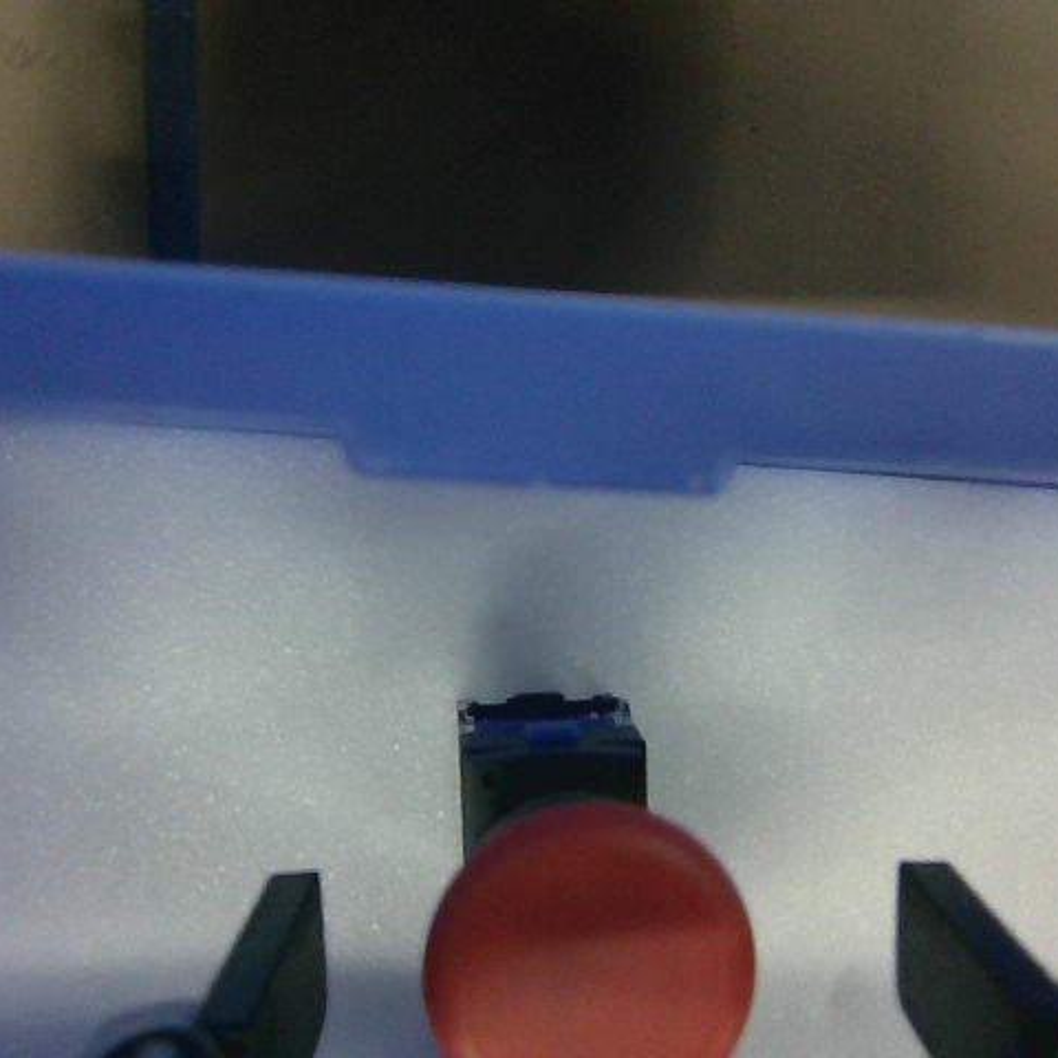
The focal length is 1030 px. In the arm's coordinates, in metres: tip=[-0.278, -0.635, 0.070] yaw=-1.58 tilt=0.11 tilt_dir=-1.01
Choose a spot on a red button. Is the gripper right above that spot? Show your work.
Red button: pixel (591, 935)
Where the gripper would land: (604, 897)
Error right in the image ≈ -0.006 m
Error up in the image ≈ 0.007 m (as if seen from straight overhead; perspective puts the point's pixel below the landing spot)
Image right, in the arm's axes = (cos(yaw), sin(yaw)) = (cos(-1.58), sin(-1.58)) = (-0.009, -1.000)
Image up, in the arm's axes = (-sin(yaw), cos(yaw)) = (1.000, -0.009)
Move = error right × image right + error up × image up = -0.006 × (-0.009, -1.000) + 0.007 × (1.000, -0.009) = (0.007, 0.006) m
Target = tip + move = (-0.278, -0.635) + (0.007, 0.006) = (-0.271, -0.629) m
Distance to move = √(0.007² + 0.006²) = 0.009 m
Lined up (within 0.02 m)? 0.009 < 0.02, so yes
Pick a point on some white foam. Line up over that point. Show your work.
White foam: pixel (184, 655)
Where the gripper would land: (604, 897)
Error right in the image ≈ -0.071 m
Error up in the image ≈ 0.033 m
Image right, in the arm's axes = (cos(yaw), sin(yaw)) = (cos(-1.58), sin(-1.58)) = (-0.009, -1.000)
Image up, in the arm's axes = (-sin(yaw), cos(yaw)) = (1.000, -0.009)
Move = error right × image right + error up × image up = -0.071 × (-0.009, -1.000) + 0.033 × (1.000, -0.009) = (0.034, 0.071) m
Target = tip + move = (-0.278, -0.635) + (0.034, 0.071) = (-0.244, -0.564) m
Distance to move = √(0.034² + 0.071²) = 0.079 m
Lined up before the move (within 0.02 m)? 0.079 ≥ 0.02, so no
